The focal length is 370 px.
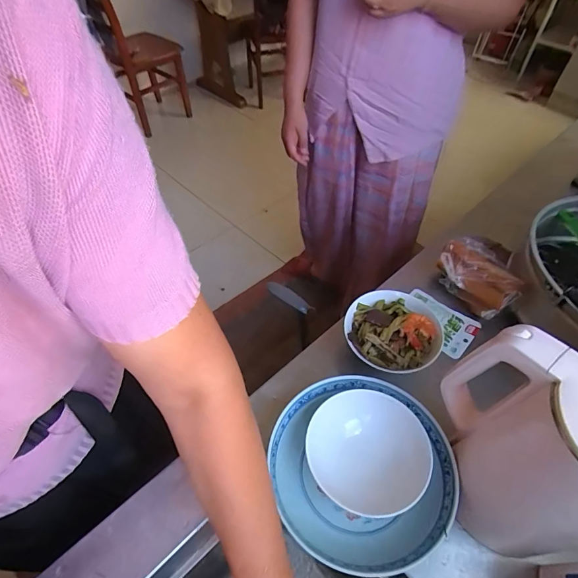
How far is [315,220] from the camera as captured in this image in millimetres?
1281

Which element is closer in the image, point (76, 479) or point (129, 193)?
point (129, 193)

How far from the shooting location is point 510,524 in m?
0.408

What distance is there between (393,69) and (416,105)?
9.9 cm

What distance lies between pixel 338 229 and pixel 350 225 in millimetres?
63

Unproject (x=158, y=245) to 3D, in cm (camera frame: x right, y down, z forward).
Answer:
(-8.4, -2.7, 23.9)

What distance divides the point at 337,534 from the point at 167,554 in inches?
8.05

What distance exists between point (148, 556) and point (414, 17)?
3.151 feet

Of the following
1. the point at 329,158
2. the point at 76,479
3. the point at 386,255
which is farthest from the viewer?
the point at 386,255

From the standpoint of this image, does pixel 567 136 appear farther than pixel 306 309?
Yes

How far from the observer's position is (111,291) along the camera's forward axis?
0.735 feet

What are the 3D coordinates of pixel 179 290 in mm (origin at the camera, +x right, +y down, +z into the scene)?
(-77, 2, 257)

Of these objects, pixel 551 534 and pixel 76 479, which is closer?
pixel 551 534

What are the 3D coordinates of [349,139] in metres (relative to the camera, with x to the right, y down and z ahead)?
(0.149, -0.365, 0.948)

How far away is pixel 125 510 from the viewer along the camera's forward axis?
44.5cm

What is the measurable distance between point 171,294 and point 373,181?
33.42 inches

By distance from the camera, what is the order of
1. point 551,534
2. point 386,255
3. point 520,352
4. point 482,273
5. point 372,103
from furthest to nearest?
point 386,255, point 372,103, point 482,273, point 551,534, point 520,352

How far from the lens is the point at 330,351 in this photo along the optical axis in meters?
0.628

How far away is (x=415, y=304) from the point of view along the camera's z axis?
0.611 m

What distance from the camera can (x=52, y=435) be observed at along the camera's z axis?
1.217 ft

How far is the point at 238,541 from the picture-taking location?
0.303 m

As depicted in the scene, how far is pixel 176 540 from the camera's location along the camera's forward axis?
427 millimetres

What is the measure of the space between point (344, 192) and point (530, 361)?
2.797 feet
